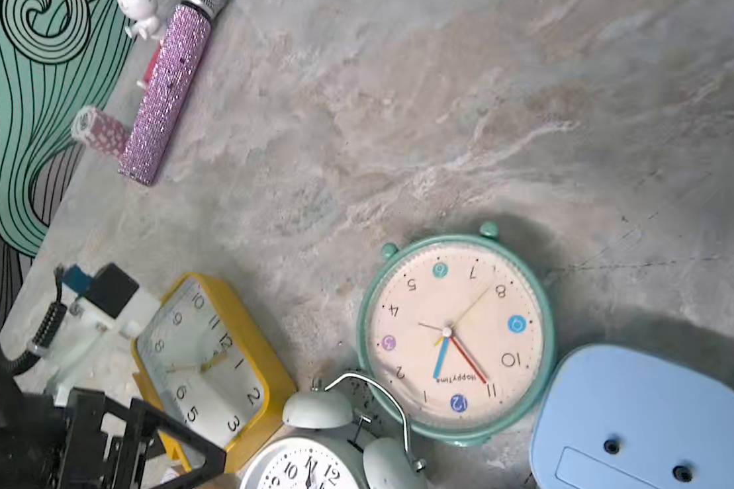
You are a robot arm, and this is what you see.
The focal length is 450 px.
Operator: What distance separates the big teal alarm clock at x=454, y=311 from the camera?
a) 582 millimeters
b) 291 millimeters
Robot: b
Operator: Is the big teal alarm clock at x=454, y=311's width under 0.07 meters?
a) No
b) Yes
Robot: a
